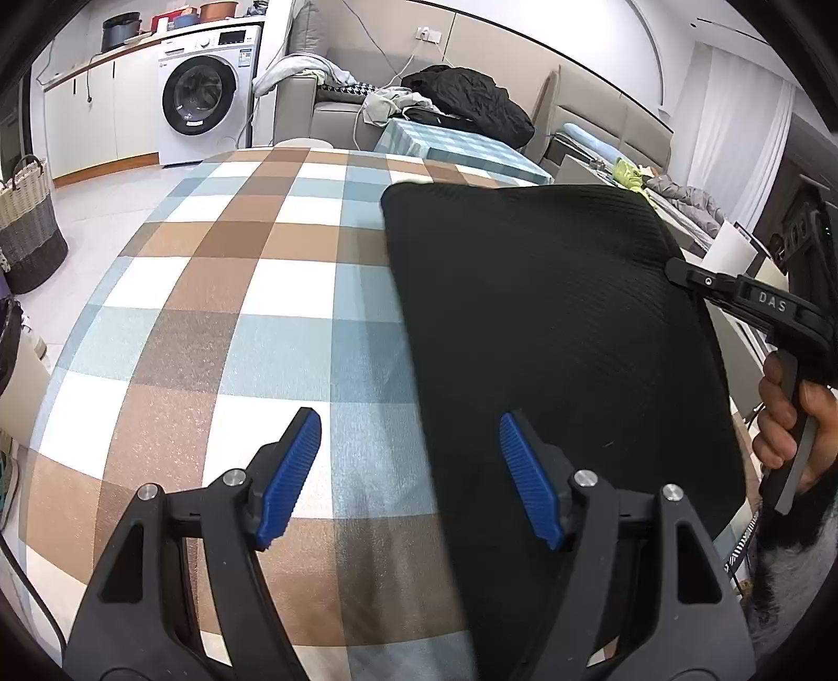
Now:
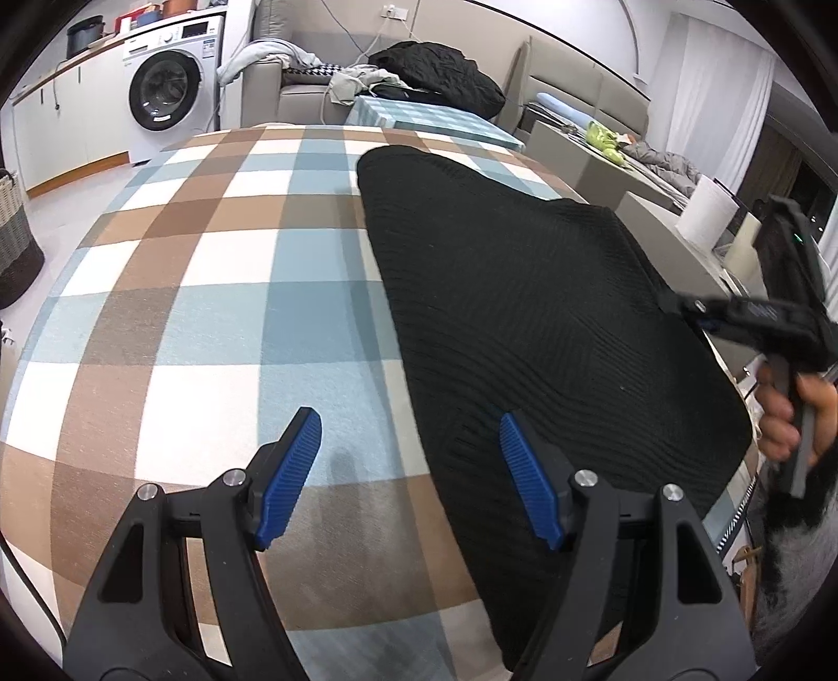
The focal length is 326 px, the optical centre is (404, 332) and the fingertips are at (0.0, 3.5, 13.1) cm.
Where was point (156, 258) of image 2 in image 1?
[208, 279]
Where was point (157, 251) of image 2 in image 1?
[208, 271]
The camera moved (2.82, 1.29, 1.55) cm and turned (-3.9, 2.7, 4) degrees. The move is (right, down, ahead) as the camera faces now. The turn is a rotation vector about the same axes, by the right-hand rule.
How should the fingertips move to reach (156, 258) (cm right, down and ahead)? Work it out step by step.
In image 1: (208, 279)
Lens distortion: too large to triangulate
Depth: about 19.9 cm
Right of the camera: about -19.8 cm
Down from the camera: about -5.9 cm
Offset = (right, down, depth) - fingertips = (-19.8, -5.9, 19.9) - (0.0, 3.5, 13.1) = (-19.8, -9.4, 6.8) cm
Would the fingertips close on that exact spot? no
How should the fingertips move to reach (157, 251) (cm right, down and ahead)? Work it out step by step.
In image 1: (208, 271)
Lens distortion: too large to triangulate
Depth: about 20.5 cm
Right of the camera: about -20.4 cm
Down from the camera: about -6.7 cm
Offset = (right, down, depth) - fingertips = (-20.4, -6.7, 20.5) - (0.0, 3.5, 13.1) = (-20.4, -10.2, 7.4) cm
Would the fingertips close on that exact spot? no
